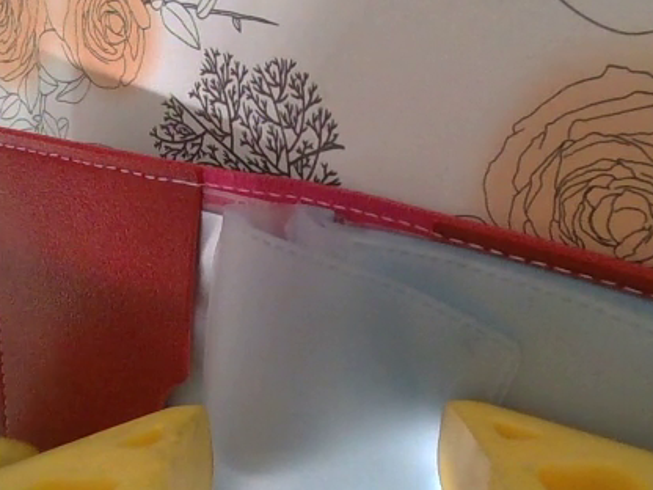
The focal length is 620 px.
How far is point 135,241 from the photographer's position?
0.117 meters

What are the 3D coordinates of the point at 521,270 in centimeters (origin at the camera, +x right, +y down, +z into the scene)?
(2.6, 0.3, 8.3)

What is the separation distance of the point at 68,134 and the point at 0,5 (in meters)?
0.037

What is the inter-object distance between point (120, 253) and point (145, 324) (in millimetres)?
15

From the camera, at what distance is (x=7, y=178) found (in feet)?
0.415

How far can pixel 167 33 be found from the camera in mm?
115

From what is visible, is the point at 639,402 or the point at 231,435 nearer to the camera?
the point at 639,402

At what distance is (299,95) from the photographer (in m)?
0.102

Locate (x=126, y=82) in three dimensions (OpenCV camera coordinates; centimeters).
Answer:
(-4.2, -3.4, 12.5)

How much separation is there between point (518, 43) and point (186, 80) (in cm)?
6.4

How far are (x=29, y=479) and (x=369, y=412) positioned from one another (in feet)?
0.165

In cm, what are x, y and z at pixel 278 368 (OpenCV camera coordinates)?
(-0.8, 2.0, 10.4)

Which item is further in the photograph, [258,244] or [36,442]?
[36,442]

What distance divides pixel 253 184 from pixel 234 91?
0.019 meters

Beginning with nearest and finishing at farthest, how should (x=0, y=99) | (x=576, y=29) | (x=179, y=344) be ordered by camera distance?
(x=576, y=29)
(x=179, y=344)
(x=0, y=99)

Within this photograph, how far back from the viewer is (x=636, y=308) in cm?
7.7

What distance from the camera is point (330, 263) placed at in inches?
3.75

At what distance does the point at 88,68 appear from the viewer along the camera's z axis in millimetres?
131

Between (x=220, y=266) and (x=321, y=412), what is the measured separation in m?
0.030

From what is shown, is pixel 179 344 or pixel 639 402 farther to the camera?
pixel 179 344

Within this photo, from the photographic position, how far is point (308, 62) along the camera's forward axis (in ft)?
0.325

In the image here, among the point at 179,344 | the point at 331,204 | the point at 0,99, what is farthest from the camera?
the point at 0,99

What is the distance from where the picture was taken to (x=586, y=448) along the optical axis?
7.5cm
